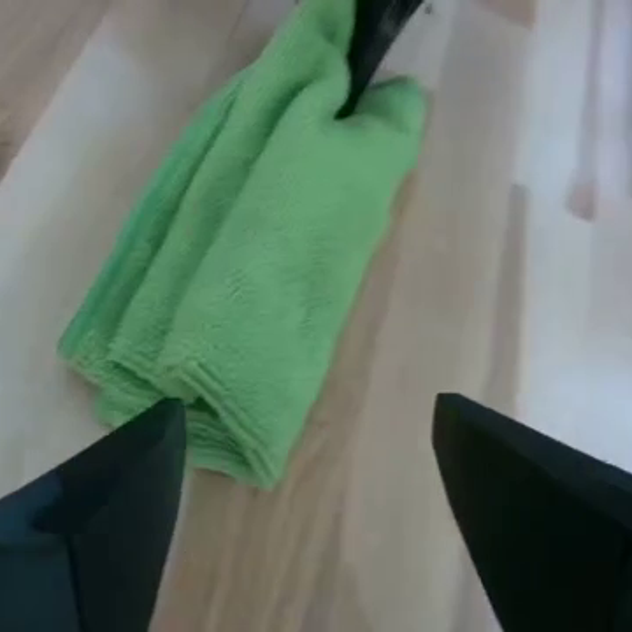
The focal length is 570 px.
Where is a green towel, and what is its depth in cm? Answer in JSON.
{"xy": [208, 323], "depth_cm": 14.2}
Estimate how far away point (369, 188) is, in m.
0.185
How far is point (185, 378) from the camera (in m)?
0.139
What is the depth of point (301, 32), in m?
0.178
